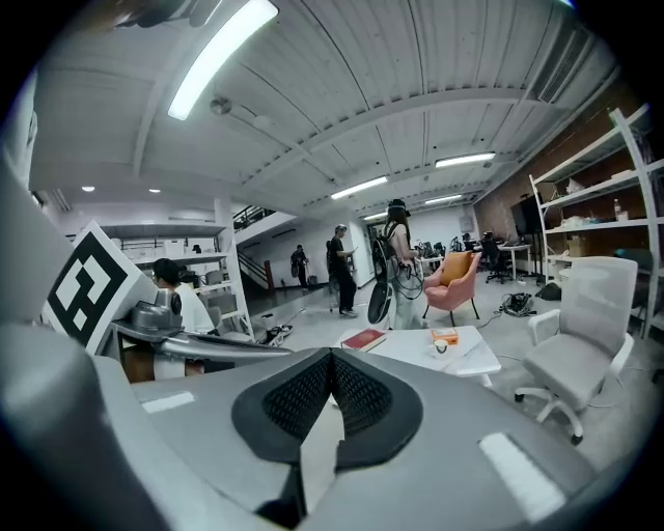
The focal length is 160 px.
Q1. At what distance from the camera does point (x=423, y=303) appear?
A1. 266 cm

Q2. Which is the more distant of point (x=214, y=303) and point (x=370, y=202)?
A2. Point (x=370, y=202)

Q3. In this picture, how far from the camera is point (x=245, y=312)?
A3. 205 cm

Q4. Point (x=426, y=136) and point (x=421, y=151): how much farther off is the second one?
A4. 45 cm

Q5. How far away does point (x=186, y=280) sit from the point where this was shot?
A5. 154 cm

